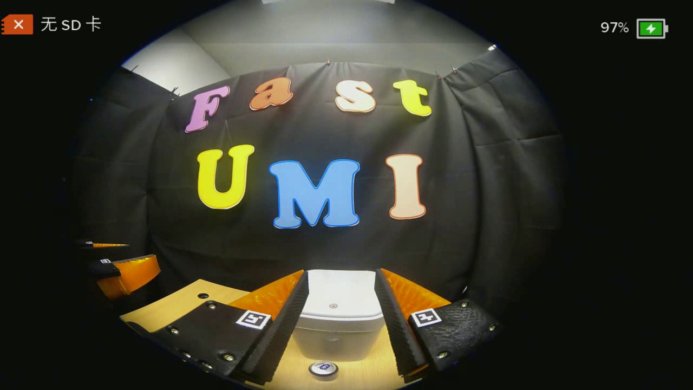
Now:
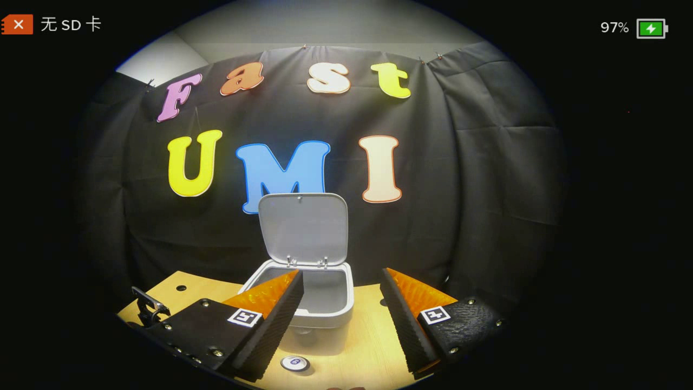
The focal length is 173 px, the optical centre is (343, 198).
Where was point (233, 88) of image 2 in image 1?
[263, 103]
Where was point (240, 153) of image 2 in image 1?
[273, 169]
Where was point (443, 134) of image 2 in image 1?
[462, 150]
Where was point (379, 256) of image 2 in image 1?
[404, 269]
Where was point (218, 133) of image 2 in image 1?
[251, 148]
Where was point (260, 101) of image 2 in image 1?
[290, 118]
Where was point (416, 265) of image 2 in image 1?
[437, 278]
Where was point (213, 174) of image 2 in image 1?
[245, 188]
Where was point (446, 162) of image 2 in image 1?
[466, 178]
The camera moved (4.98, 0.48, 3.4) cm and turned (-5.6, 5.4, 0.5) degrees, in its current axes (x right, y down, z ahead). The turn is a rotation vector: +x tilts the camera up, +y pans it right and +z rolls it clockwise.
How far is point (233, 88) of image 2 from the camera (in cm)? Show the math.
Same point in image 1: (263, 103)
Lens distortion: too large to triangulate
Depth ≈ 47.2 cm
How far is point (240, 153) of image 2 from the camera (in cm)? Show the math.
Same point in image 1: (273, 169)
Lens distortion: too large to triangulate
Depth ≈ 53.9 cm
